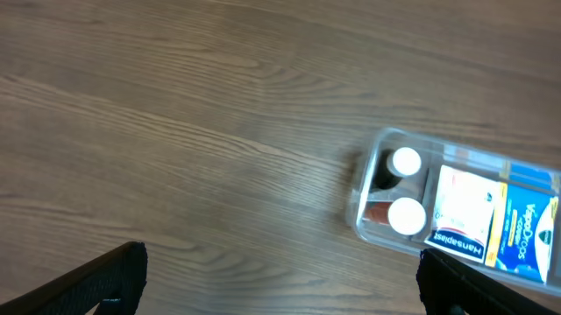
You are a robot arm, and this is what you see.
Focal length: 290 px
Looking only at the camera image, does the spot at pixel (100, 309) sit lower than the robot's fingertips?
yes
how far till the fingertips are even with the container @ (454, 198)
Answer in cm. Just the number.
23.5
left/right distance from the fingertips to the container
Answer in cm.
right 22.4
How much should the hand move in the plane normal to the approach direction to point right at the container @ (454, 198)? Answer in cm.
right 22.4, down 13.5
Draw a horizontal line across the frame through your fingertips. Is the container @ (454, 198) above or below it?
above
